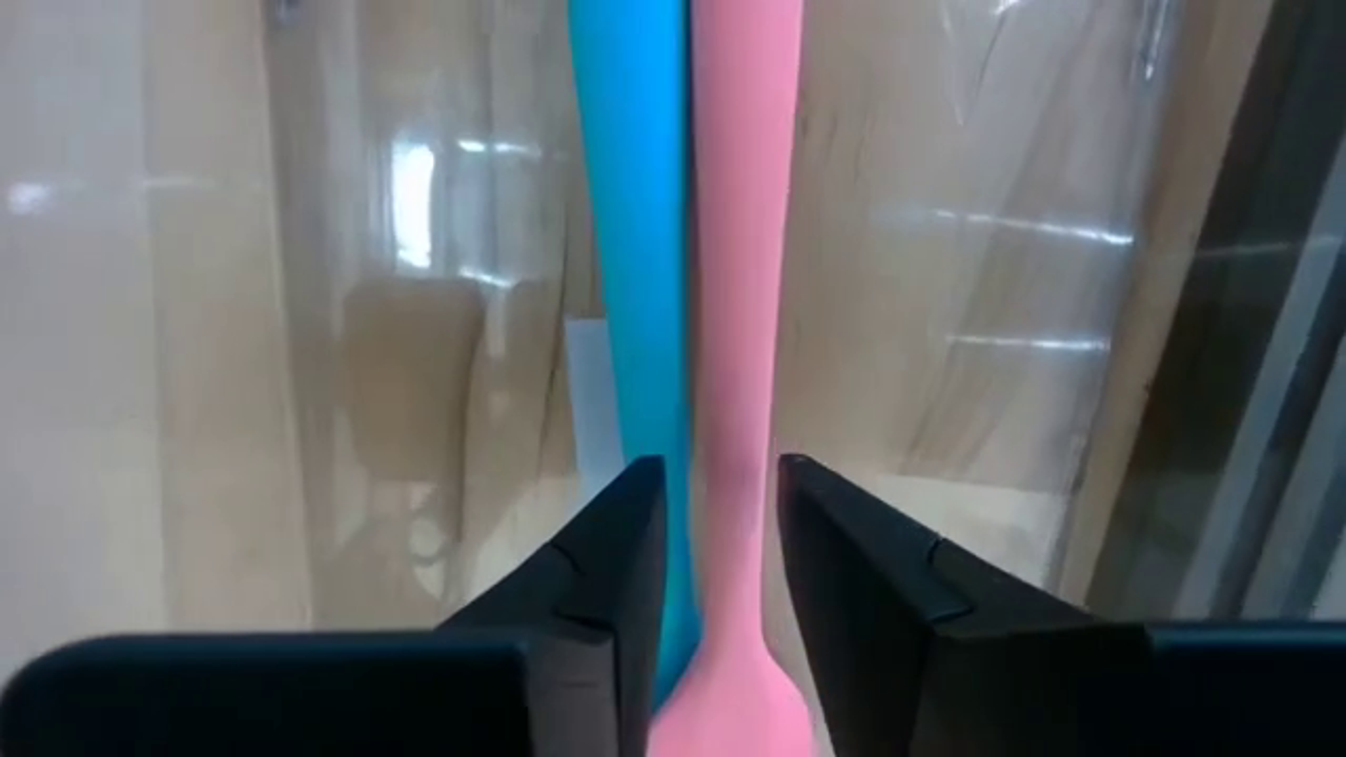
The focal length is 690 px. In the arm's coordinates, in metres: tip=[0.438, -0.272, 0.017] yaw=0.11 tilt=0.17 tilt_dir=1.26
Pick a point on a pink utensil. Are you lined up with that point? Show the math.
Pink utensil: at (737, 711)
Going straight down, the gripper lands at: (730, 480)
Offset right in the picture ≈ 0.002 m
Offset up in the picture ≈ -0.045 m
Picture right, in the arm's axes = (cos(yaw), sin(yaw)) = (cos(0.11), sin(0.11)) = (0.994, 0.110)
Picture up, in the arm's axes = (-sin(yaw), cos(yaw)) = (-0.110, 0.994)
Move = offset right × picture right + offset up × picture up = 0.002 × (0.994, 0.110) + (-0.045) × (-0.110, 0.994) = (0.007, -0.045) m
Goal = tip + move = (0.438, -0.272) + (0.007, -0.045) = (0.445, -0.317) m
Distance to move = √(0.007² + (-0.045)²) = 0.046 m
Lined up (within 0.02 m)? 0.046 ≥ 0.02, so no
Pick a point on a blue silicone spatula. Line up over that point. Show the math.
Blue silicone spatula: at (627, 32)
Going straight down, the gripper lands at: (730, 480)
Offset right in the picture ≈ -0.017 m
Offset up in the picture ≈ 0.068 m
Picture right, in the arm's axes = (cos(yaw), sin(yaw)) = (cos(0.11), sin(0.11)) = (0.994, 0.110)
Picture up, in the arm's axes = (-sin(yaw), cos(yaw)) = (-0.110, 0.994)
Move = offset right × picture right + offset up × picture up = -0.017 × (0.994, 0.110) + 0.068 × (-0.110, 0.994) = (-0.024, 0.066) m
Goal = tip + move = (0.438, -0.272) + (-0.024, 0.066) = (0.414, -0.206) m
Distance to move = √((-0.024)² + 0.066²) = 0.070 m
Lined up already (within 0.02 m)? 0.070 ≥ 0.02, so no
